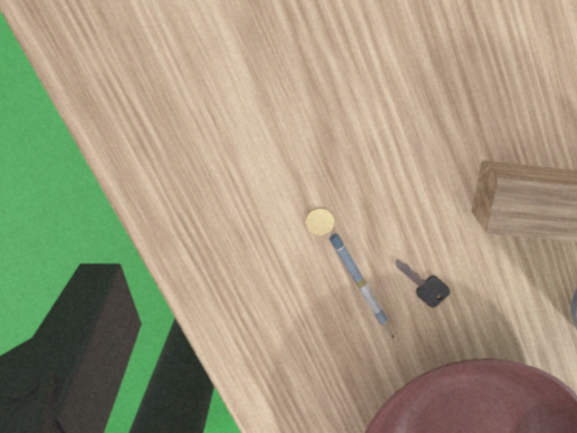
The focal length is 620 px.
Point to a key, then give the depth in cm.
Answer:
(426, 286), 43.9 cm

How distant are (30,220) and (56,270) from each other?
0.113 m

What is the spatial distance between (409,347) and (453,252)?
8.2cm

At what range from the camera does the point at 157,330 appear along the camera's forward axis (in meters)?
1.347

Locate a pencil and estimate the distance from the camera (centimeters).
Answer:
(361, 281), 43.6 centimeters

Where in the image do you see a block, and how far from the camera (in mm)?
(555, 203), 377 mm

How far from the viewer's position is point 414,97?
0.396 meters

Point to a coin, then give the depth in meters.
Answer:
(319,221), 0.426 meters

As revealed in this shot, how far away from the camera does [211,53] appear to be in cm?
39.1

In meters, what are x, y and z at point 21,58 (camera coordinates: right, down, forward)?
(-0.473, -0.283, 1.159)

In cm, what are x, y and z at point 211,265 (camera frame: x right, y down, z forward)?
(-5.3, 3.4, 44.2)

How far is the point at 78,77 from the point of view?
15.73 inches

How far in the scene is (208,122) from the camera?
1.334ft

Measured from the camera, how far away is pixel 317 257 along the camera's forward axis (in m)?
0.437

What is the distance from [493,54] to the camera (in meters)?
0.385

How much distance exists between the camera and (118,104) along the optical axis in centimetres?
40.4

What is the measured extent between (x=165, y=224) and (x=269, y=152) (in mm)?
87

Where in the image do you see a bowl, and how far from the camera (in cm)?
(480, 422), 47.8 cm
